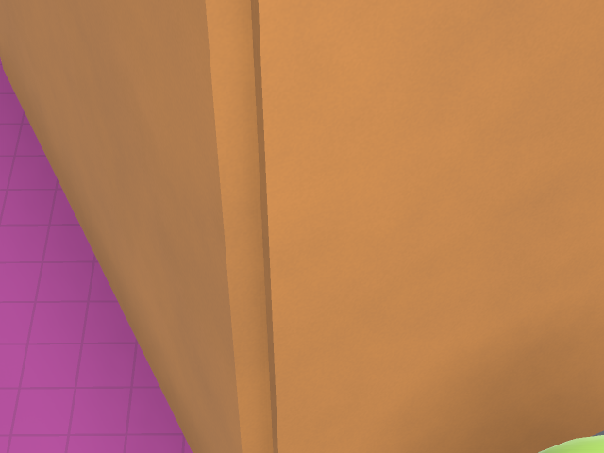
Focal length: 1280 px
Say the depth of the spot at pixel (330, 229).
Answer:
279 millimeters.
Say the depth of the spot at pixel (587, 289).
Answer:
345 millimeters.
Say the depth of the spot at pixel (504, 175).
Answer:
294 millimeters.
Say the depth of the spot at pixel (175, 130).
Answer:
281 millimeters.
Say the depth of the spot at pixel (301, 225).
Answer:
274 millimeters.
